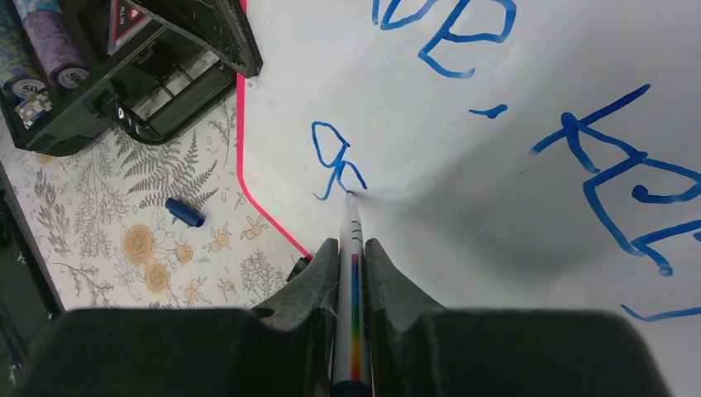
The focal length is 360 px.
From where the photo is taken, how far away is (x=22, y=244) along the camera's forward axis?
0.400 meters

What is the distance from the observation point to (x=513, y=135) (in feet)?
0.401

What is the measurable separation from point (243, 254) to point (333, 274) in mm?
244

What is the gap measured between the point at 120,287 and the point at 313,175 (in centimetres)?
27.8

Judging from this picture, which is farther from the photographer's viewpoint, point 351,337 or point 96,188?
point 96,188

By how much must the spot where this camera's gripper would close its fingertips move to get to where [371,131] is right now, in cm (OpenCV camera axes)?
(0.9, -5.2, 1.6)

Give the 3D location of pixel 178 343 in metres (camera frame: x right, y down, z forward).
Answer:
(-0.016, 0.013, 0.032)

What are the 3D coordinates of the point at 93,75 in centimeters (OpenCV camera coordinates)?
(-24.1, -11.8, 32.7)

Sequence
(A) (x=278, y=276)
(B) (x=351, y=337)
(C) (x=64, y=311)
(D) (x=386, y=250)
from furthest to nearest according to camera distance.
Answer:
1. (C) (x=64, y=311)
2. (A) (x=278, y=276)
3. (D) (x=386, y=250)
4. (B) (x=351, y=337)

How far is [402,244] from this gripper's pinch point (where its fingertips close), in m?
0.055

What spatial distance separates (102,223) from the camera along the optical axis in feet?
1.233

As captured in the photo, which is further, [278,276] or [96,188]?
[96,188]

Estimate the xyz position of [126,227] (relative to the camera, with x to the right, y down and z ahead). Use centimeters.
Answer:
(-23.5, 2.6, 36.7)

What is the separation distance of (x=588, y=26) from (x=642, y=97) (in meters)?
0.024

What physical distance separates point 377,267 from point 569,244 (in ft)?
0.246

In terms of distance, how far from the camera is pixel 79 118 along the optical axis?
1.139 ft

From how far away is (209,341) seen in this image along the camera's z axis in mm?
32

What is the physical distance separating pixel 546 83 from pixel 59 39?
42.0 centimetres

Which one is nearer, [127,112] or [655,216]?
[655,216]

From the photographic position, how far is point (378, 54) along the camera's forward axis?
0.141 metres

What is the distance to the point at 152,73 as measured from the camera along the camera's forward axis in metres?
0.337

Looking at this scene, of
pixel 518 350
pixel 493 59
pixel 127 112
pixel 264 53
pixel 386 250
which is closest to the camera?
pixel 518 350

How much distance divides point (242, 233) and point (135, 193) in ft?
0.441

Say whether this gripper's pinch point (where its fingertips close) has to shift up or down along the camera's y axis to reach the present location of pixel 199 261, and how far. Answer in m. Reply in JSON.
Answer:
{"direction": "down", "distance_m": 0.038}

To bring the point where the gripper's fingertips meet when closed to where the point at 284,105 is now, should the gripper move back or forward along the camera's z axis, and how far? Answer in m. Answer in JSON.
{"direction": "forward", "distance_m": 0.050}

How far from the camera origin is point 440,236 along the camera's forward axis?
0.570 feet

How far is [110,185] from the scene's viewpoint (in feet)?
1.243
